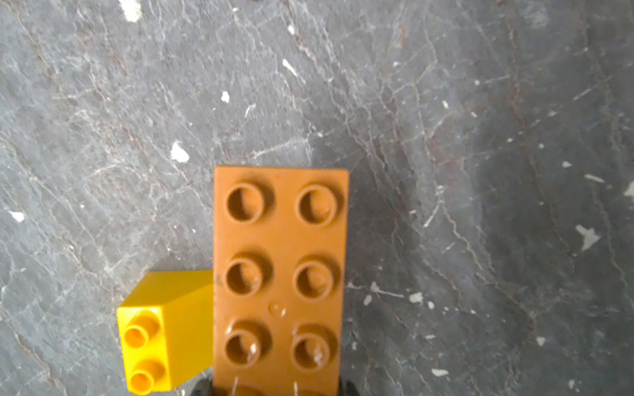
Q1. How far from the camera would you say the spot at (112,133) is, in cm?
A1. 12.4 cm

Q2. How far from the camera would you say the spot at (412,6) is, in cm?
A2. 12.5 cm

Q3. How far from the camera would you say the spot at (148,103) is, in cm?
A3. 12.3 cm

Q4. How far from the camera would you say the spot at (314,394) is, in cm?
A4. 8.3 cm

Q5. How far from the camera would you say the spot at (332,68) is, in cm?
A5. 12.6 cm

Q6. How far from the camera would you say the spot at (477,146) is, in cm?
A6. 13.7 cm

